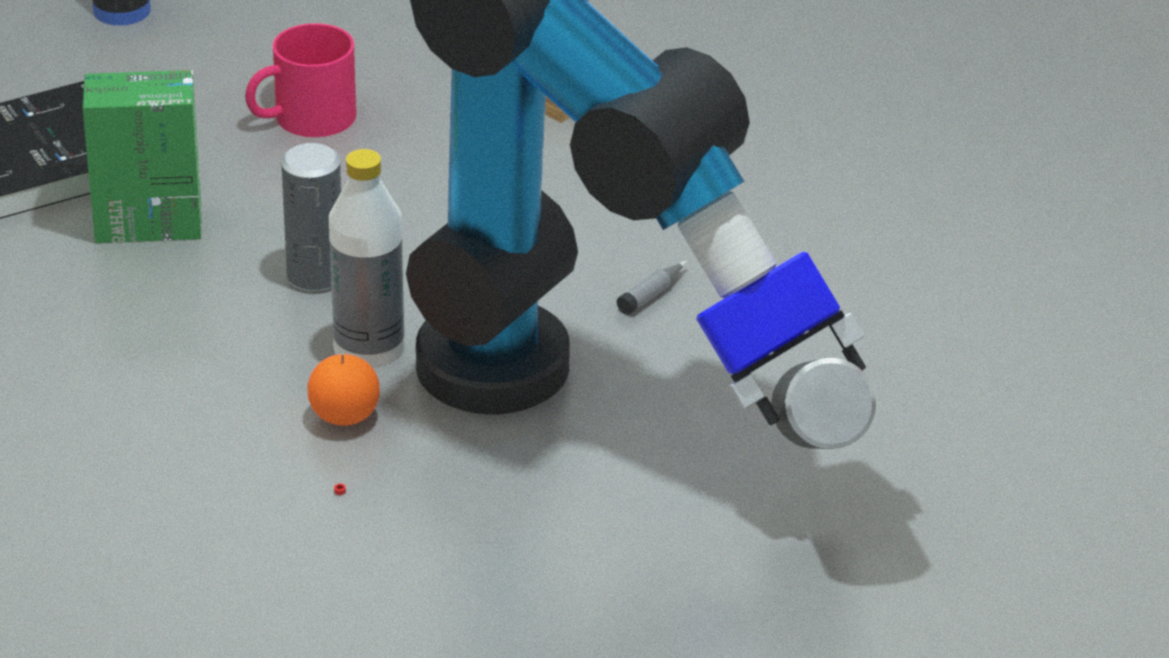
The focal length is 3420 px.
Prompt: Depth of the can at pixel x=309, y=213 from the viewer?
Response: Around 10.1 feet.

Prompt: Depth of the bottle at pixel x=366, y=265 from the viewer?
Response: Around 9.8 feet.

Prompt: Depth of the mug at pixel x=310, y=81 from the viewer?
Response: Around 10.8 feet.

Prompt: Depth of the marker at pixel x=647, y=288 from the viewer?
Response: Around 10.2 feet.

